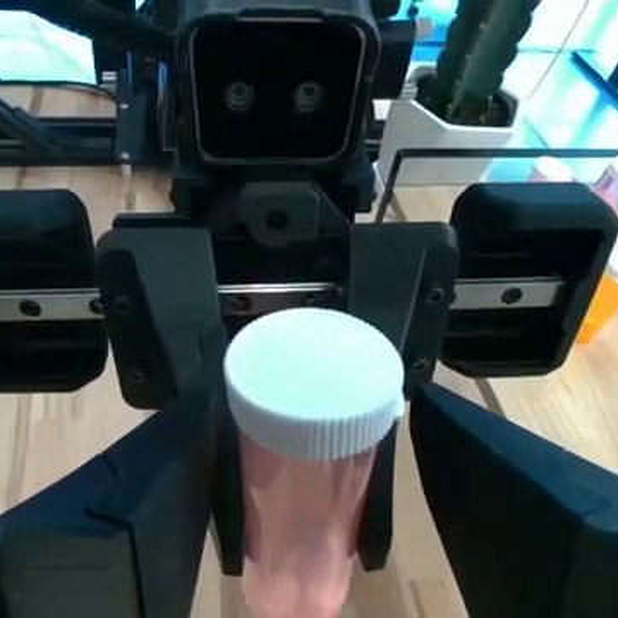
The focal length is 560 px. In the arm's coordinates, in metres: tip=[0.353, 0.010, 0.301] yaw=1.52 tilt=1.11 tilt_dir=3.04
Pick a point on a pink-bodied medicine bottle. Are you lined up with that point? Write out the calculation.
Pink-bodied medicine bottle: at (315, 368)
Where the gripper would land, going straight down: (323, 404)
Gap right in the picture ≈ -0.006 m
Gap up in the picture ≈ -0.007 m (measured in the arm's xy plane; from this camera angle, the point appears above the landing spot)
Picture right, in the arm's axes = (cos(yaw), sin(yaw)) = (cos(1.52), sin(1.52)) = (0.051, 0.999)
Picture up, in the arm's axes = (-sin(yaw), cos(yaw)) = (-0.999, 0.051)
Move = gap right × picture right + gap up × picture up = -0.006 × (0.051, 0.999) + (-0.007) × (-0.999, 0.051) = (0.007, -0.006) m
Target = tip + move = (0.353, 0.010) + (0.007, -0.006) = (0.360, 0.004) m
Length of the move = √(0.007² + (-0.006)²) = 0.009 m
Lined up (within 0.02 m)? 0.009 < 0.02, so yes
